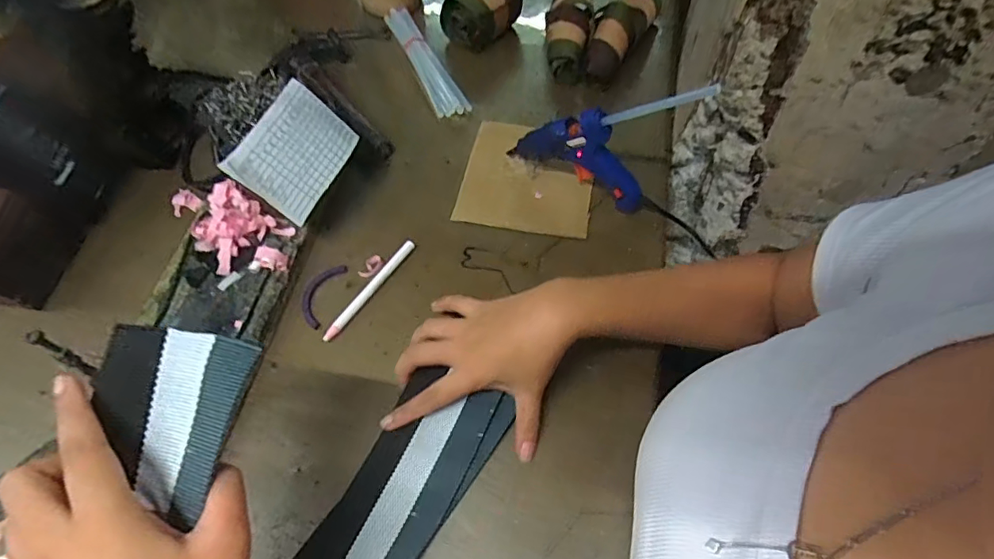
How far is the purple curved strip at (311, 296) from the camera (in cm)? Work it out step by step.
Opposite edges: (344, 264), (311, 329)
Actual span parallel to the image plane: about 6.6 cm
Apparent span = sqrt((344 - 311)^2 + (329 - 264)^2) = 73 px
Focal length: about 520 px
Depth = focal length * actual span / apparent span = 520 * 6.6 / 73 = 47.0 cm
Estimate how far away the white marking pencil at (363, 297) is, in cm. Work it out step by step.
Opposite edges: (412, 241), (324, 341)
Actual span parallel to the image plane: about 12.2 cm
Apparent span = sqrt((412 - 324)^2 + (341 - 241)^2) = 133 px
Depth = focal length * actual span / apparent span = 520 * 12.2 / 133 = 47.7 cm
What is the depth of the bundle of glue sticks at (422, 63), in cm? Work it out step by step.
Opposite edges: (389, 10), (460, 116)
Actual span parallel to the image plane: about 15.0 cm
Apparent span = sqrt((460 - 389)^2 + (116 - 10)^2) = 128 px
Depth = focal length * actual span / apparent span = 520 * 15.0 / 128 = 60.9 cm
